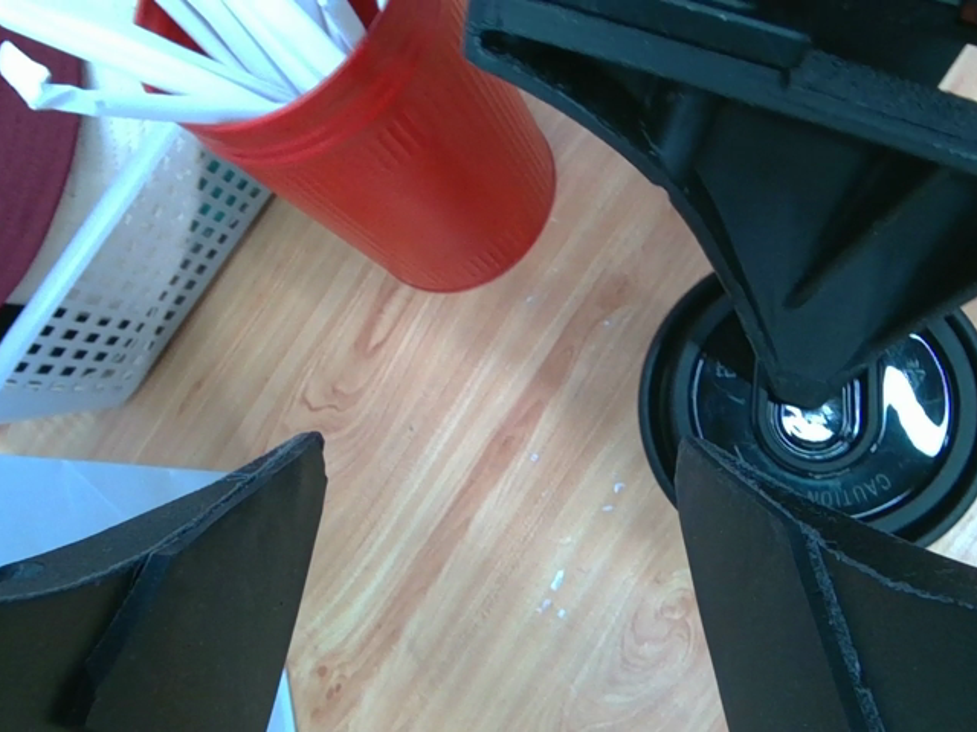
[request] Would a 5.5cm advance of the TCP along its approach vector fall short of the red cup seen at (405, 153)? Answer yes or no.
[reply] Yes
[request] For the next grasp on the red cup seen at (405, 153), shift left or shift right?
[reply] Left
